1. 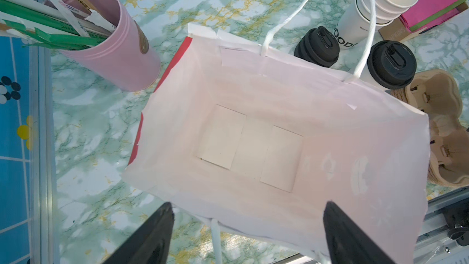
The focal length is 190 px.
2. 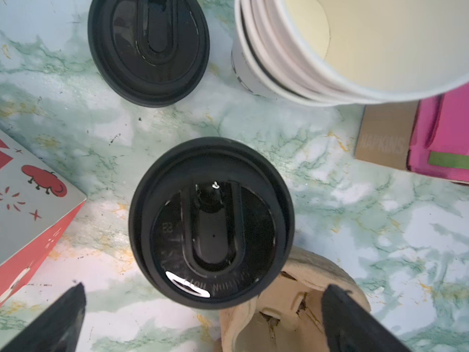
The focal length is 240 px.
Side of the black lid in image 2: left.
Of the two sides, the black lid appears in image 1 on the right.
